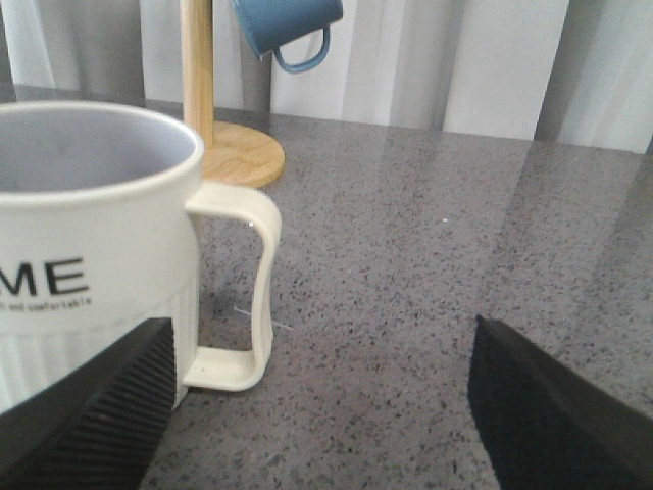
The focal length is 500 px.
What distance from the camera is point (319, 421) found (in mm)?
190

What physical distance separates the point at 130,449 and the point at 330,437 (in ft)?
0.364

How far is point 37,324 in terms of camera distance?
0.133 metres

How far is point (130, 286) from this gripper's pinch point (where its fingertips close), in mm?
64

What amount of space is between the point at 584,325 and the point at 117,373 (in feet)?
0.799

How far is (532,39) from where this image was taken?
1.577ft

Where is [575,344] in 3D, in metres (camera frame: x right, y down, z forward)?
(0.123, 0.054, 0.246)

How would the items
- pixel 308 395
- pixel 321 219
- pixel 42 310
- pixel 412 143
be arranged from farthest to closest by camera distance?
pixel 412 143 > pixel 321 219 > pixel 308 395 > pixel 42 310

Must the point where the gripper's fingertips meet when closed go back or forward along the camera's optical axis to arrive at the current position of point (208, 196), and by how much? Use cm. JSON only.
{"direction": "forward", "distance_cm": 3.6}

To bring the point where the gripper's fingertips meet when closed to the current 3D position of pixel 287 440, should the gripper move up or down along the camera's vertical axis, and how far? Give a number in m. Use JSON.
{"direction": "down", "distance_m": 0.042}

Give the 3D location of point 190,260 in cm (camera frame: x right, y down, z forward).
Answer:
(-4.3, 0.9, 16.3)

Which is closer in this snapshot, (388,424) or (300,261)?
(388,424)

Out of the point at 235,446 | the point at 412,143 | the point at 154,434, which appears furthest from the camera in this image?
the point at 412,143

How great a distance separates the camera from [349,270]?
28.2 centimetres

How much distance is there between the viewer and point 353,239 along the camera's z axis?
1.025ft

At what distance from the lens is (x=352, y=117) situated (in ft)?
1.749

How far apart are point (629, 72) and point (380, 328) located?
422mm

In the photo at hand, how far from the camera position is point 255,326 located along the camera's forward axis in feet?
0.554

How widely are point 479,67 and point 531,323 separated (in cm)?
32.6

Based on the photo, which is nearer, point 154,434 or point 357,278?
point 154,434

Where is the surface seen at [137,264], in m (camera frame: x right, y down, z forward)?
(-0.051, 0.009, 0.139)

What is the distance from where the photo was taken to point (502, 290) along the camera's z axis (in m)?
0.281

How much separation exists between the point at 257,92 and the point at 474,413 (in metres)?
0.477

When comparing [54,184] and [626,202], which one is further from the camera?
[626,202]

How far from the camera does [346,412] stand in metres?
0.194

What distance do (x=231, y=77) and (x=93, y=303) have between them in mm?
423

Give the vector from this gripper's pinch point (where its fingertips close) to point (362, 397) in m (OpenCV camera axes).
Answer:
(0.013, 0.034, 0.085)
